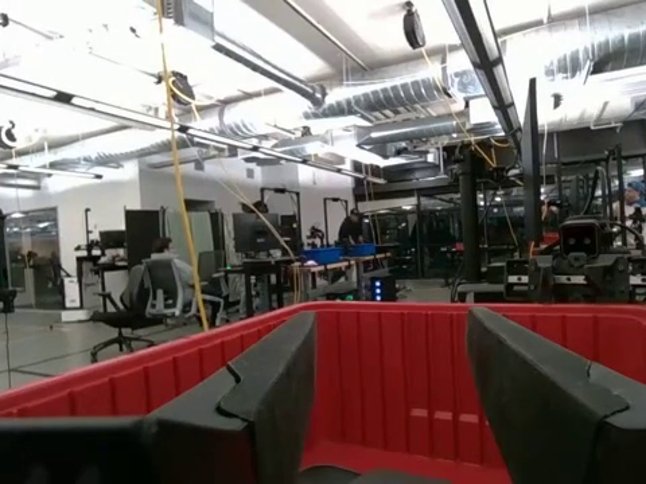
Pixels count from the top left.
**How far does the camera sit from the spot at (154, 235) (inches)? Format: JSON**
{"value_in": 211.7}

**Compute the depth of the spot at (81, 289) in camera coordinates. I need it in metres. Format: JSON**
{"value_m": 5.620}

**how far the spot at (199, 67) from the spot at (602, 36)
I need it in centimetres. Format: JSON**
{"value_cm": 362.2}

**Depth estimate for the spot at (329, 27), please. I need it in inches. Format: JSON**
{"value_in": 152.9}

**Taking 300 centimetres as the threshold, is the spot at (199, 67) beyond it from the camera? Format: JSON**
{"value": true}

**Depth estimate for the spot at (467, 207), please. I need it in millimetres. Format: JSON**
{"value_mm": 1260}

